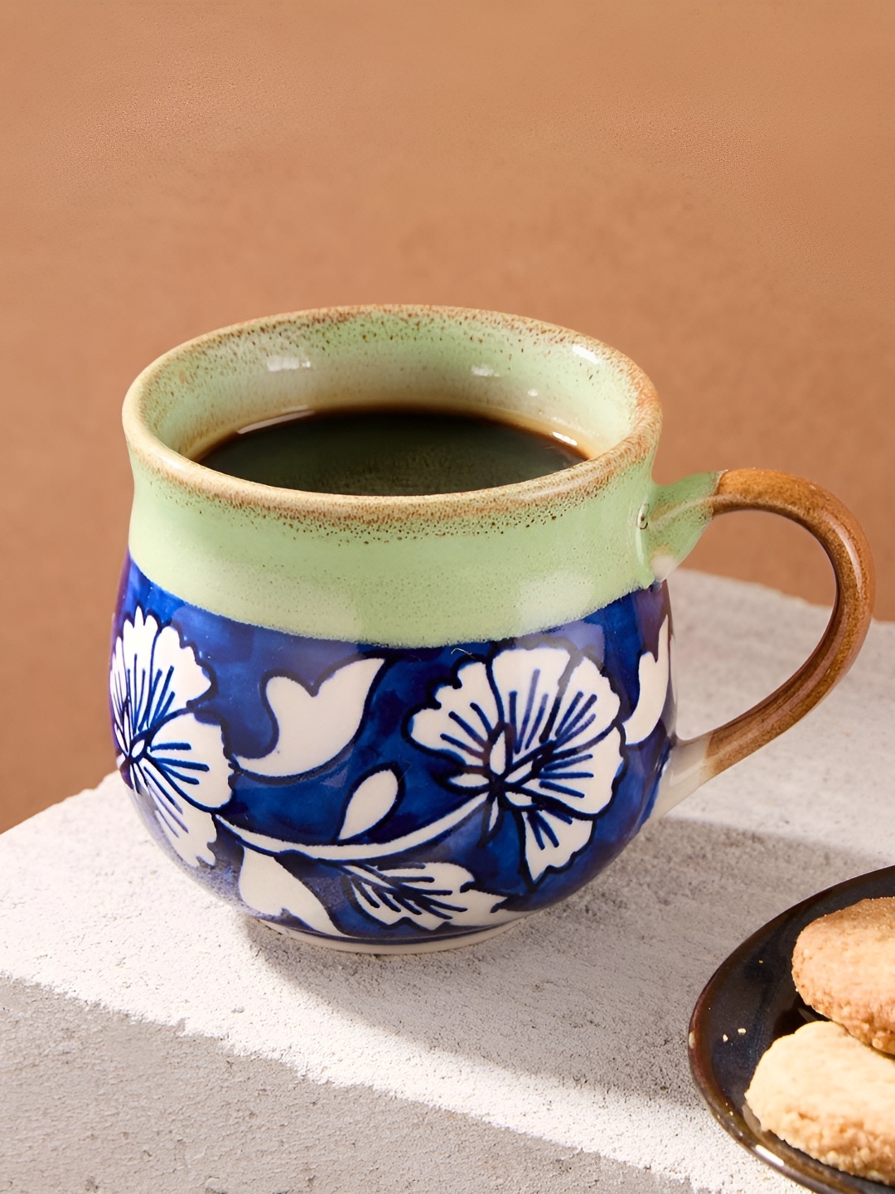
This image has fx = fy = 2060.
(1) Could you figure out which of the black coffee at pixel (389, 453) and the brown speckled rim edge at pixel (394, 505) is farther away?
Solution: the black coffee
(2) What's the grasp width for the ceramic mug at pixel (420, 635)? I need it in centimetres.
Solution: about 11.4 cm
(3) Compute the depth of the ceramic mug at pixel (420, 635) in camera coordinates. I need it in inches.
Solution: about 11.7 in
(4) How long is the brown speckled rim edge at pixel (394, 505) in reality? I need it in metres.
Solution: about 0.076 m
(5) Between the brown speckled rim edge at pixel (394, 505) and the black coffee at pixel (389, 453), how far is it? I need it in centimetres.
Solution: about 6.7 cm
